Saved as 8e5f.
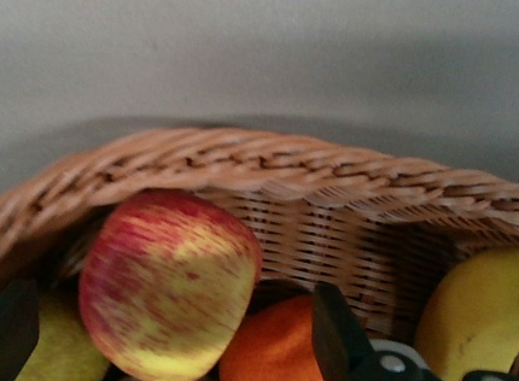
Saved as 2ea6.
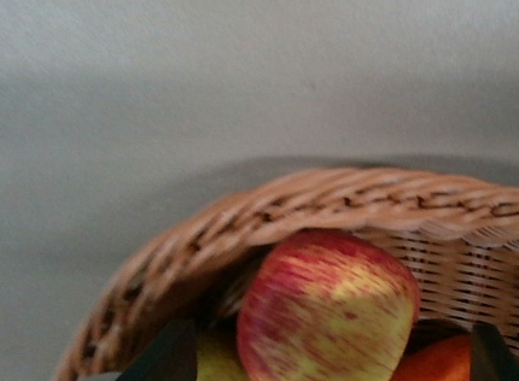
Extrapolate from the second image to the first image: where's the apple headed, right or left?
Left.
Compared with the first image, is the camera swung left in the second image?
Yes.
